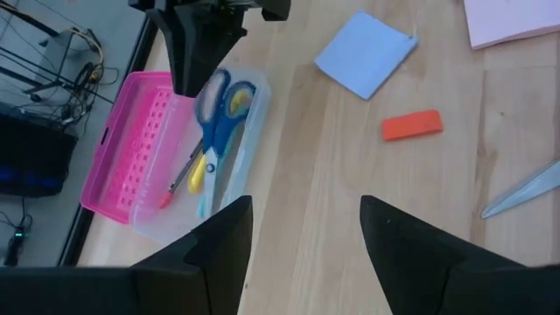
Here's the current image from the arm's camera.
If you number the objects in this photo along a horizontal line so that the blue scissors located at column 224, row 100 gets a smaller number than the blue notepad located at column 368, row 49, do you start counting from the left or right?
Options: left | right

left

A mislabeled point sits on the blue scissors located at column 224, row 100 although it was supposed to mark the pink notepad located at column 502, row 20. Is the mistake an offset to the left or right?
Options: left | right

left

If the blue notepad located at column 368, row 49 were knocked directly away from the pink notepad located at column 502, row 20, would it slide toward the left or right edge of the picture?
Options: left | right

left

